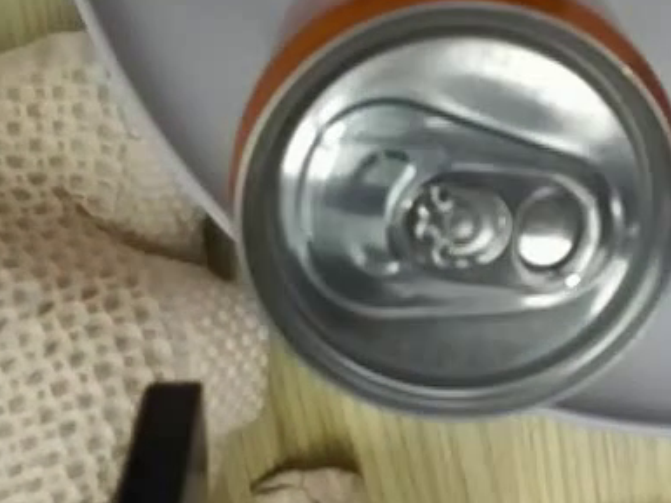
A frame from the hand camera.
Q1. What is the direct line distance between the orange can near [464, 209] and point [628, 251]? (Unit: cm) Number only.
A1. 2.1

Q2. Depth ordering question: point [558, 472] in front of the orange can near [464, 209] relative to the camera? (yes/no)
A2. no

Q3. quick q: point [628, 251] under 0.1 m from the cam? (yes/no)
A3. no

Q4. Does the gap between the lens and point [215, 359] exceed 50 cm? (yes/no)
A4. no

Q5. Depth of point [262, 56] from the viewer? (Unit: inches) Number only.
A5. 9.8

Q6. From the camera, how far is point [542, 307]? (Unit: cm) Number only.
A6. 15.8

